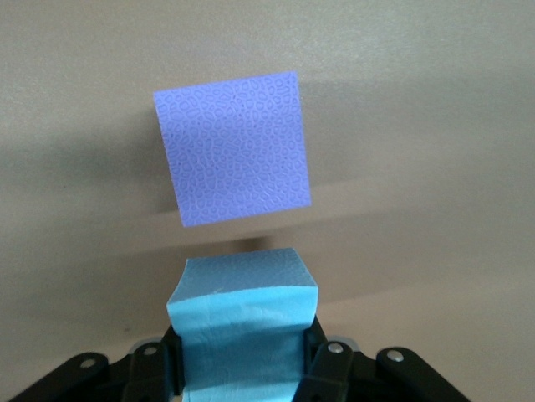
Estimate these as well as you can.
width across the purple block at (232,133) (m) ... 0.05
